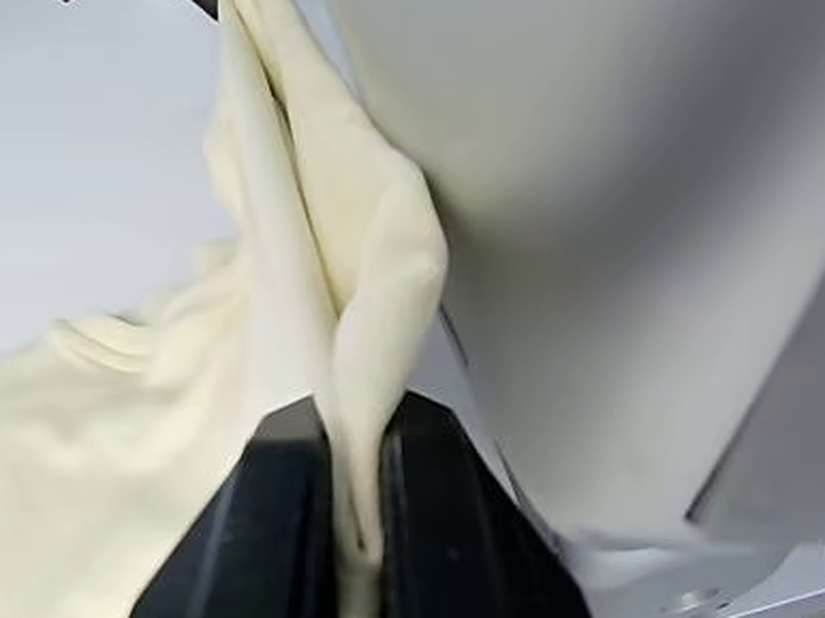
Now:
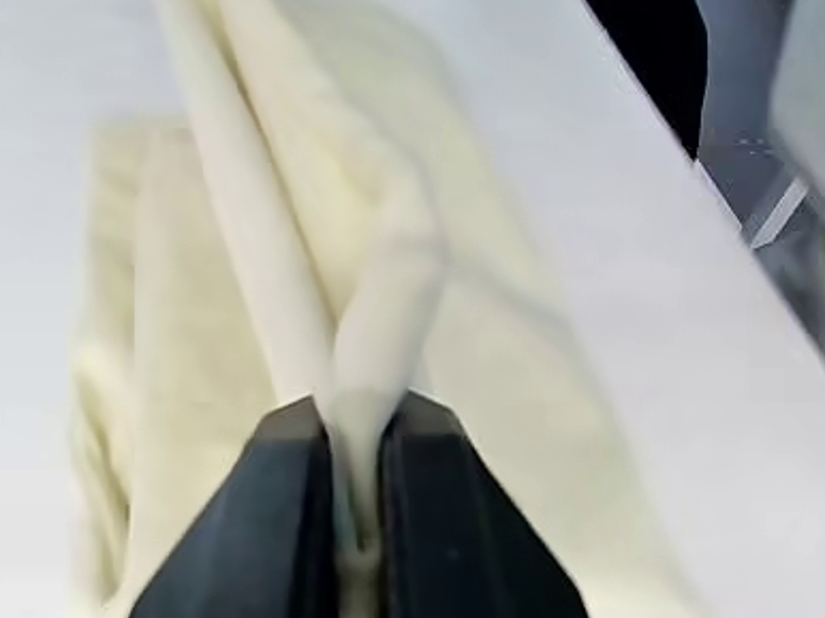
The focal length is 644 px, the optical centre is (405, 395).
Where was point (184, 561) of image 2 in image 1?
on the gripper
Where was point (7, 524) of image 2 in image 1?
out of view
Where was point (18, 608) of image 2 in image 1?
out of view
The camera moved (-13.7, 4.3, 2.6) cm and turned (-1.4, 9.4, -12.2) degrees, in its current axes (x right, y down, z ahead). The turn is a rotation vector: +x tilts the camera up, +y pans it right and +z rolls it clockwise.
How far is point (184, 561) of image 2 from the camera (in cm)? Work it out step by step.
Same point in image 1: it moves with the camera, so can't triangulate
Estimated depth ≈ 6.4 cm
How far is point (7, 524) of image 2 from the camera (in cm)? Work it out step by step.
Same point in image 1: out of view, so can't triangulate
Estimated depth ≈ 16.8 cm
